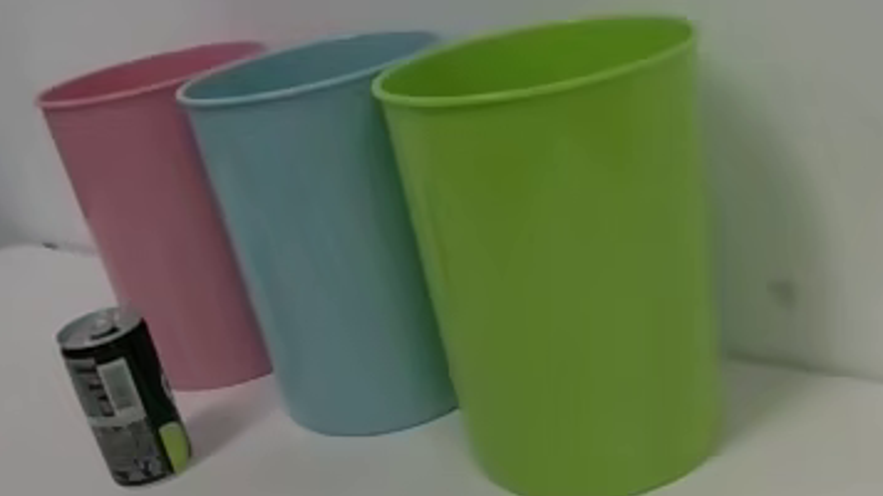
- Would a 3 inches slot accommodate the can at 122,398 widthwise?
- Yes.
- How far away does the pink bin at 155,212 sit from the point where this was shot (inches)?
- 26.2 inches.
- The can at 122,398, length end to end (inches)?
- 4.5 inches.
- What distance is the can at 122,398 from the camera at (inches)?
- 23.0 inches.
